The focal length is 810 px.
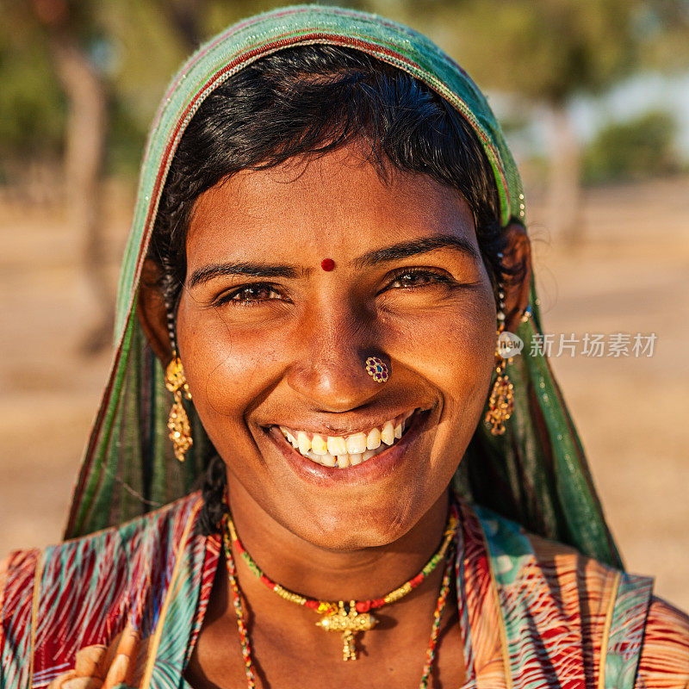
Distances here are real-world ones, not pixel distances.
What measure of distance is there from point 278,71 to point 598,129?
51.8 m

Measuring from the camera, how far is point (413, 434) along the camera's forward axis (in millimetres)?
1561

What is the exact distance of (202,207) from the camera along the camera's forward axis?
5.22 ft

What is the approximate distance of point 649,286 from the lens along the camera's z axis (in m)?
14.3

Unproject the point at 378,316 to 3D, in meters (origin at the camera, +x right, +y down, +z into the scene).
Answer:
(0.06, -0.05, 1.51)

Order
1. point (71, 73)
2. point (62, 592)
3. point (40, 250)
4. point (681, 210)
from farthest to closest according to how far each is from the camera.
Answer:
point (681, 210) > point (40, 250) > point (71, 73) > point (62, 592)

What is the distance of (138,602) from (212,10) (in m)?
10.6

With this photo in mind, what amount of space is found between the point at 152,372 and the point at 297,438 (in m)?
0.62

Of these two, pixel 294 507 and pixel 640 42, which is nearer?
pixel 294 507

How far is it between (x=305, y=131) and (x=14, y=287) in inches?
655

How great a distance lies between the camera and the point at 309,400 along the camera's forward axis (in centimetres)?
149

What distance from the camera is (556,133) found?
68.9 ft

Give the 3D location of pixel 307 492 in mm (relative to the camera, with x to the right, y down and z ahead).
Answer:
(-71, 285, 1561)

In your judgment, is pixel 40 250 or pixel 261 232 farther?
pixel 40 250

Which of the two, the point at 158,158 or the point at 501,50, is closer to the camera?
the point at 158,158

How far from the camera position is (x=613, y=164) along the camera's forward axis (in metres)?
48.8

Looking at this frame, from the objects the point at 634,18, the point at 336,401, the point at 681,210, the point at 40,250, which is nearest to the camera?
the point at 336,401

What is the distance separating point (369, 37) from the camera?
1.58m

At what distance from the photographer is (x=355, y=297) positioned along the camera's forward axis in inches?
58.4

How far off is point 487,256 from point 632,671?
2.93 feet

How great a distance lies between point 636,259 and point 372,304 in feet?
59.5

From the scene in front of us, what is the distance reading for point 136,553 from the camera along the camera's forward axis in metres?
1.83

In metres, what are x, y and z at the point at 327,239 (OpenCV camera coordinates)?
(-0.03, -0.19, 1.45)
